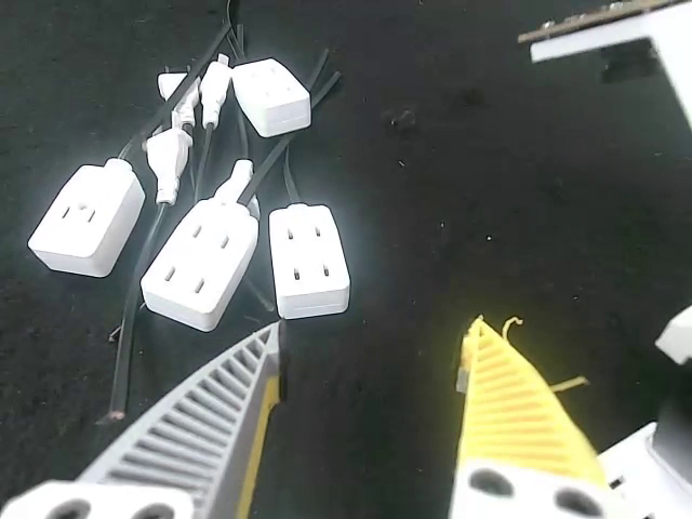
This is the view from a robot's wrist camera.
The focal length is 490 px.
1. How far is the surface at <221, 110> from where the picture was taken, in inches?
Roughly 10.9 in
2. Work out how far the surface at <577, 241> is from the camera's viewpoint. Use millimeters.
Roughly 240 mm
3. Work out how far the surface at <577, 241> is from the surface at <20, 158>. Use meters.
Roughly 0.288 m
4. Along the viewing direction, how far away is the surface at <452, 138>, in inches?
Roughly 11.1 in
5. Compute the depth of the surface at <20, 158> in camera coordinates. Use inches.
Roughly 10.2 in
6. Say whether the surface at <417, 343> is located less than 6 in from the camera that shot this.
No
